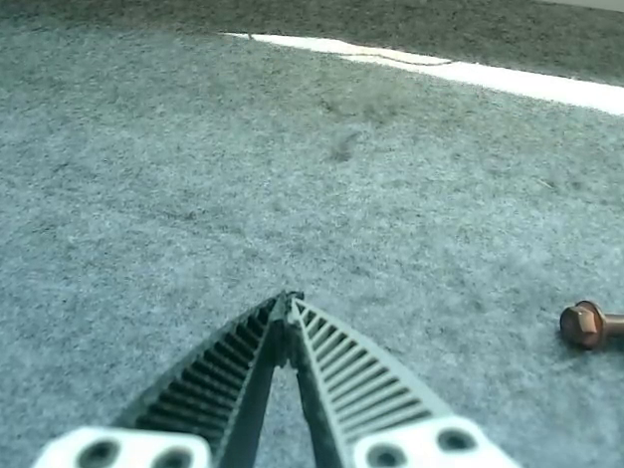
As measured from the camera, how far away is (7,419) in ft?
0.596

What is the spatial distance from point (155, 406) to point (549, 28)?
0.399 metres

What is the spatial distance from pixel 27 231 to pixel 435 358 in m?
0.216

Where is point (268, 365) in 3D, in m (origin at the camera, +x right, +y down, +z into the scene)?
(-0.011, 0.032, 0.110)

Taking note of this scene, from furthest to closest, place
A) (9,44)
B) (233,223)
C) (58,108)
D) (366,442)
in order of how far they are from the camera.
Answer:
1. (9,44)
2. (58,108)
3. (233,223)
4. (366,442)

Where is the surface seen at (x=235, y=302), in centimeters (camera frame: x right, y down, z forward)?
(-3.6, 3.2, 21.3)

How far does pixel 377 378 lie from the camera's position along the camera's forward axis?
3.54 inches

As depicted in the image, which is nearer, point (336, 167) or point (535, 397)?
point (535, 397)

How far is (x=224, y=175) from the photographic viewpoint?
0.261 metres

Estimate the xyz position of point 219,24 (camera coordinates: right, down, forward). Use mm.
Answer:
(-74, -168, 361)

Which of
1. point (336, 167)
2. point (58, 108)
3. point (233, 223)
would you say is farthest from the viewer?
point (58, 108)

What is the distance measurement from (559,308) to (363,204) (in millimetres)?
107

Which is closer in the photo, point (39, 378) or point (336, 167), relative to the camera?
point (39, 378)

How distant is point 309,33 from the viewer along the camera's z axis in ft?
1.154

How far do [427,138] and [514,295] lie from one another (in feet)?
0.368

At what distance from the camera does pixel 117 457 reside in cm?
6.7

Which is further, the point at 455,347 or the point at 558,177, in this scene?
the point at 558,177

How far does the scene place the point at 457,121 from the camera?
288 millimetres

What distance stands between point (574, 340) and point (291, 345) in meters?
0.142

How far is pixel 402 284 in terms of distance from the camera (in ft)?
0.712

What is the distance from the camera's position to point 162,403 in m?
0.083

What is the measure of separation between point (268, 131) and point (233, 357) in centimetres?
20.6

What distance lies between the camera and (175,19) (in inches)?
14.41
